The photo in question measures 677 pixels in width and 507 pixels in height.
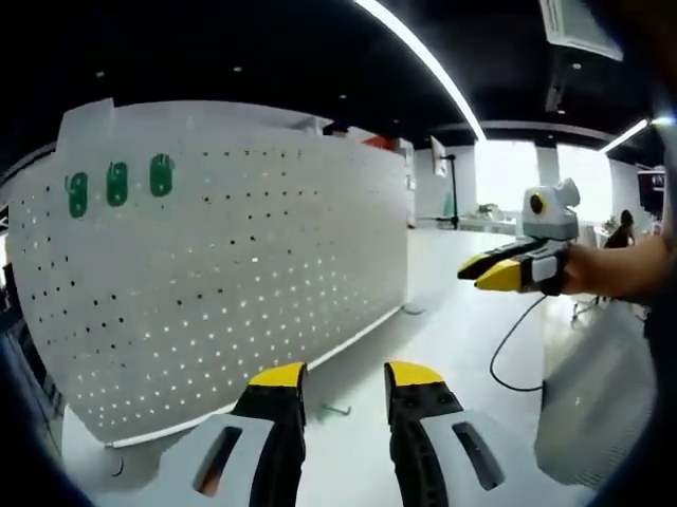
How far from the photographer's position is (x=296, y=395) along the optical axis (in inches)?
2.94

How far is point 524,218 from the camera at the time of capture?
215 mm

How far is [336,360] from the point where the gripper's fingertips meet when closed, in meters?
0.272

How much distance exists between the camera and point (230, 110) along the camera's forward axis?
2099 mm

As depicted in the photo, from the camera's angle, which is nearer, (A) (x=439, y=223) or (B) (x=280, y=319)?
(B) (x=280, y=319)

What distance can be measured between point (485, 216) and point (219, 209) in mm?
3724

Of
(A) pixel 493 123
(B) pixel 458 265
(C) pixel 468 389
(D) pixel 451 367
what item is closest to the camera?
(C) pixel 468 389

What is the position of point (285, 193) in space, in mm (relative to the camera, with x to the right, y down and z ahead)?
(-73, -83, 273)

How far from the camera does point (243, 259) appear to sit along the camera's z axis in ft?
0.806

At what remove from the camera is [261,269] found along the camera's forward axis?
265mm

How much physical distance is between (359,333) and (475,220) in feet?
10.446

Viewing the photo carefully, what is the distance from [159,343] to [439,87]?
3.924 metres

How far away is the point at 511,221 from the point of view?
273.7 centimetres

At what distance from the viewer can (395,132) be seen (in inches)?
164.18

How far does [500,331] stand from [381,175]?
413mm

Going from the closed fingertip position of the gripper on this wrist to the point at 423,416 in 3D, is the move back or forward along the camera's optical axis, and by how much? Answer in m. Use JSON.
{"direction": "back", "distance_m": 0.069}

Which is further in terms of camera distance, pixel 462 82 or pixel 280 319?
pixel 462 82

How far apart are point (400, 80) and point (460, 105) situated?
103.9cm

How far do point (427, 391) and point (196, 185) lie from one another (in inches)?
10.10

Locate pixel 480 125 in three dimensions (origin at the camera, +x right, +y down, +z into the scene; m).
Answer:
(2.906, -2.807, 3.433)

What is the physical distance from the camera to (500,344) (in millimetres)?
327

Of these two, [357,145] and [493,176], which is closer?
[357,145]

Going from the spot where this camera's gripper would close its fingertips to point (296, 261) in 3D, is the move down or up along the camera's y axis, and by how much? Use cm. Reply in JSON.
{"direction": "up", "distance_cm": 4.7}

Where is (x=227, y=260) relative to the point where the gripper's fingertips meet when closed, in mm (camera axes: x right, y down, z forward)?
(-127, -49, 107)

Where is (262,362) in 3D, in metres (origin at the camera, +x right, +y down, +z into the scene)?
(-0.112, 0.146, 0.278)

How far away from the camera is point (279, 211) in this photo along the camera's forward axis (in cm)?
27.2

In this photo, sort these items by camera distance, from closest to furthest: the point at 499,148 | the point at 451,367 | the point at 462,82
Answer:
the point at 451,367, the point at 462,82, the point at 499,148
